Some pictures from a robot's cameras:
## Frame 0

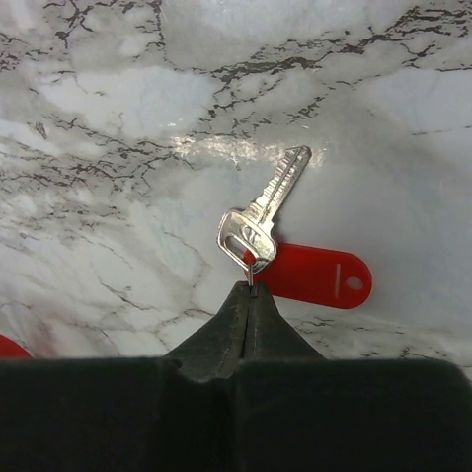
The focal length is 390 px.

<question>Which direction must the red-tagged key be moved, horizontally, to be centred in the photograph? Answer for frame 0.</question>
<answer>left</answer>
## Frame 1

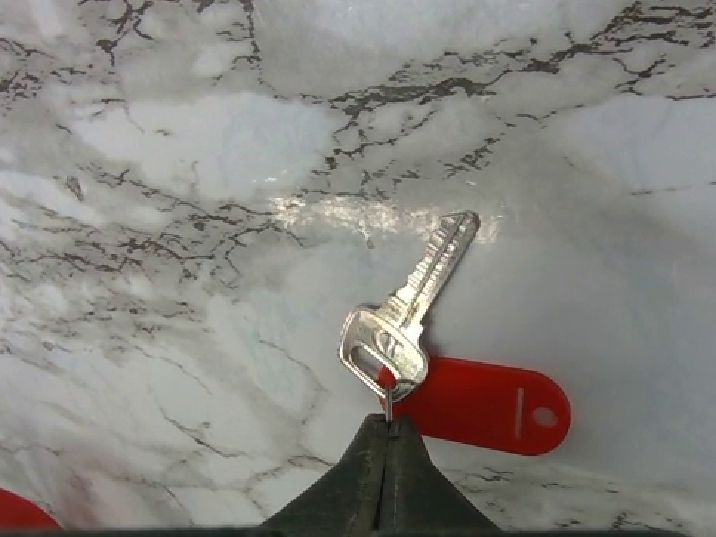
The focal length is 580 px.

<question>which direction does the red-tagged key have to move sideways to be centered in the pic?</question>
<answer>left</answer>
